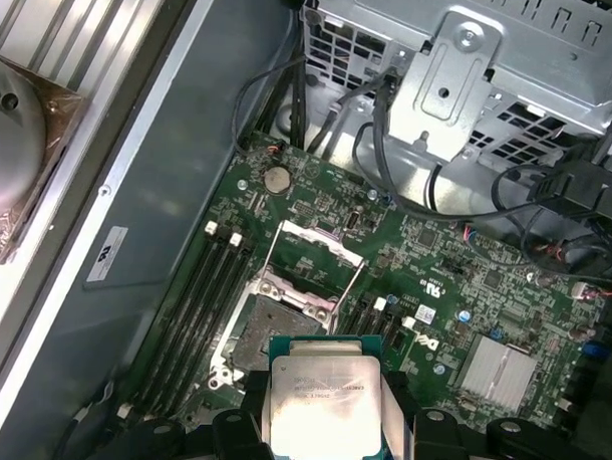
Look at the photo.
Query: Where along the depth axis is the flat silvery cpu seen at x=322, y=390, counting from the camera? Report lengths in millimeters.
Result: 154 mm from the camera.
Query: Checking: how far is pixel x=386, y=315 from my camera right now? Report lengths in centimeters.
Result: Depth: 28.7 cm.
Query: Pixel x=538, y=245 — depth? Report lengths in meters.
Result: The camera is 0.303 m from pixel x=538, y=245.
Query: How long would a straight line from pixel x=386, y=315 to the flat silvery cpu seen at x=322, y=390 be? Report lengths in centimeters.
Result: Roughly 14.3 cm in a straight line.
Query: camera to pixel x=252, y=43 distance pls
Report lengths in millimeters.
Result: Close to 253 mm.
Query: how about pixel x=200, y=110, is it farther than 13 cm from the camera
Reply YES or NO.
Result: YES.
